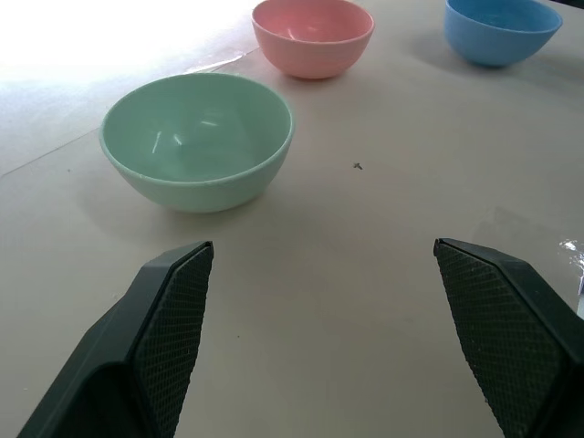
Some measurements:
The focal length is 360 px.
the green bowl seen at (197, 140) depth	0.296 meters.
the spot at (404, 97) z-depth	0.381 meters.
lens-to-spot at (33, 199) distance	0.261 meters.
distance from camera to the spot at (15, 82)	0.365 meters.
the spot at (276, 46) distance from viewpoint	0.346 meters.
